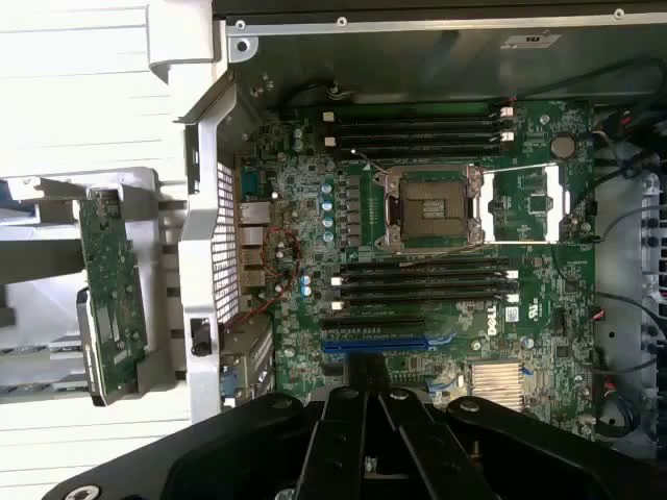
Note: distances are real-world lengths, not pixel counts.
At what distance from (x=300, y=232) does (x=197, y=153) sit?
0.149 m

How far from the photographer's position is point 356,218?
354 mm

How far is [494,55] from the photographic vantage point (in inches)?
10.31

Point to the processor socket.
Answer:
(433, 208)

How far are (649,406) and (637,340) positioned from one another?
5.9cm

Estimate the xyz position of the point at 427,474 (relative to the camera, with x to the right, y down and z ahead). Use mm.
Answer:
(17, 39, 73)

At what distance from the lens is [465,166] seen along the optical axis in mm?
354

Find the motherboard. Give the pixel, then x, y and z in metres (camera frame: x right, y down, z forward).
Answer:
(417,261), at (0.074, 0.006, 0.357)

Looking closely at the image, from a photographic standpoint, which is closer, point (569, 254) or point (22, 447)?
point (569, 254)

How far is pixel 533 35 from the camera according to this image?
23.4 centimetres

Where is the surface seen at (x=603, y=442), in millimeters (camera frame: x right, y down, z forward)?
(245, 170, 367)

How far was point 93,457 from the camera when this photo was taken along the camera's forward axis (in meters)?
0.389

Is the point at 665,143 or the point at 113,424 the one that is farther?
the point at 113,424

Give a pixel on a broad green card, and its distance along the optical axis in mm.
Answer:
(109,282), 320 mm

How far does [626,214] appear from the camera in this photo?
34.9 centimetres

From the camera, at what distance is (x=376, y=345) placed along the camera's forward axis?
35.9cm

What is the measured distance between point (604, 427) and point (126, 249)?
45.0cm

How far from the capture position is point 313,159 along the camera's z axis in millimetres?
356

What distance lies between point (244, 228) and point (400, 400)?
0.248m

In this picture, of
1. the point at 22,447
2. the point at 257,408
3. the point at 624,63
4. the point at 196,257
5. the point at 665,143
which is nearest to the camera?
the point at 257,408
